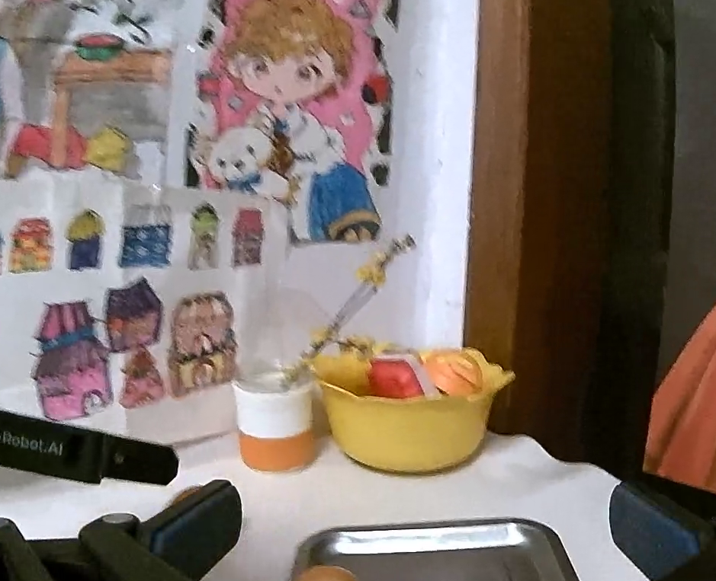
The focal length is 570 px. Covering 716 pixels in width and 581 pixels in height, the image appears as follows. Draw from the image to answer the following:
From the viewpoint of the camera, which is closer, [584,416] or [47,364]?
[47,364]

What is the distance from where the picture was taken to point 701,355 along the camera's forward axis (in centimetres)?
66.9

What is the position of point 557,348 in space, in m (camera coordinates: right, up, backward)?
(0.265, -0.075, -0.724)

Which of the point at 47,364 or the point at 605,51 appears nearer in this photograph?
the point at 47,364

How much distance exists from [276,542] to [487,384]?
0.281 metres

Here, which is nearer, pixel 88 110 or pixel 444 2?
pixel 88 110

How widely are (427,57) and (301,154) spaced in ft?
0.771

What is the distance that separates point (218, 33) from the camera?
1.782 feet

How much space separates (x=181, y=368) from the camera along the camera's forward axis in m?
0.557

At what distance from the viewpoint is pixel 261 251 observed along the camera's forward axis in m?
0.609

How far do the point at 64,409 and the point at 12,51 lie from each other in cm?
33.9

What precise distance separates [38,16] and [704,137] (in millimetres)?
792

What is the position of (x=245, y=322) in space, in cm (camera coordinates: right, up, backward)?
(-12.1, -3.3, -60.7)

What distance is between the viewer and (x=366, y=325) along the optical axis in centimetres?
71.2

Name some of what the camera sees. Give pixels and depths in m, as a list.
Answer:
- tray [442, 540]: 0.424 m

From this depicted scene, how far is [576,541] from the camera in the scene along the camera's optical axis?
42.9 cm

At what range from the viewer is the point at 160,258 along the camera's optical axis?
53.4cm

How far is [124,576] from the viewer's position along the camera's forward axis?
6.7 cm
